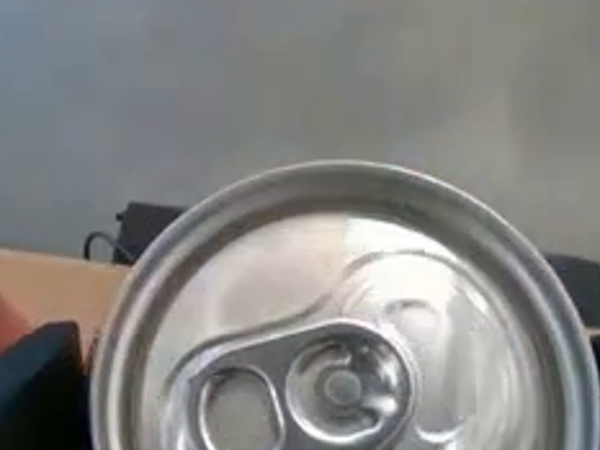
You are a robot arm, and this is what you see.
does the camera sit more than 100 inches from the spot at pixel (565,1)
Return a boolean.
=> False
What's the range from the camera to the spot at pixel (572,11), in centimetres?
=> 150.7 centimetres from the camera.
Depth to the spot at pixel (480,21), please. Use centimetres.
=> About 150.8 centimetres from the camera.
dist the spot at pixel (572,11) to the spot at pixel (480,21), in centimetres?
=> It's about 16.6 centimetres.
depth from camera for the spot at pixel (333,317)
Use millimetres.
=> 98 millimetres from the camera.
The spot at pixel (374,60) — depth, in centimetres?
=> Somewhere near 148.1 centimetres.
